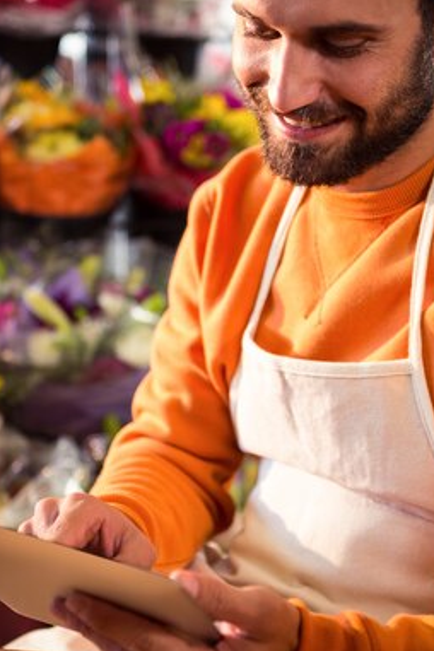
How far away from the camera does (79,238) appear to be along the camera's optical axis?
3.63 meters

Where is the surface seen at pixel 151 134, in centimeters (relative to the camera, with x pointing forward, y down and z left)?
(366, -50, 17)

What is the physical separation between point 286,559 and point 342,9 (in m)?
0.70

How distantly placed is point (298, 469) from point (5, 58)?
2526 millimetres

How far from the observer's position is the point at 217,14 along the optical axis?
4341mm

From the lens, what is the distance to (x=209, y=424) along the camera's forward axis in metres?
1.95

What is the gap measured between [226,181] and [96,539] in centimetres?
57

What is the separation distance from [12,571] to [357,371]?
0.61 meters

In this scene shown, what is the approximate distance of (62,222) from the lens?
11.7ft

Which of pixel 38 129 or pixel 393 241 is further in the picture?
pixel 38 129

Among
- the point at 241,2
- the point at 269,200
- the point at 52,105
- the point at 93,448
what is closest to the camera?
the point at 241,2

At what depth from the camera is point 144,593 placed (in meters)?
1.17

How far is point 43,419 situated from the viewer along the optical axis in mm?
3104

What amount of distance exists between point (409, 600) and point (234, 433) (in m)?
0.39

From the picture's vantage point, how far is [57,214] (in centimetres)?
353

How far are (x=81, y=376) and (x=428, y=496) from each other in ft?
5.01

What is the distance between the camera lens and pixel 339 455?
173 cm

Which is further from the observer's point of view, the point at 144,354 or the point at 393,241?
the point at 144,354

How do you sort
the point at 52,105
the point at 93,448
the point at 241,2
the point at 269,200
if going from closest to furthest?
the point at 241,2
the point at 269,200
the point at 93,448
the point at 52,105

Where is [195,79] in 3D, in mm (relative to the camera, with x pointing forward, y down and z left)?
(4212, -740, 64)

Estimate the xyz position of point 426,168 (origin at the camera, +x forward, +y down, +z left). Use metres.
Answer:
(1.75, -0.20, -0.26)

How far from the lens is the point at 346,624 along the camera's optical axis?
134 centimetres

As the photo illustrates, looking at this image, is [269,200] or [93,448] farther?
[93,448]
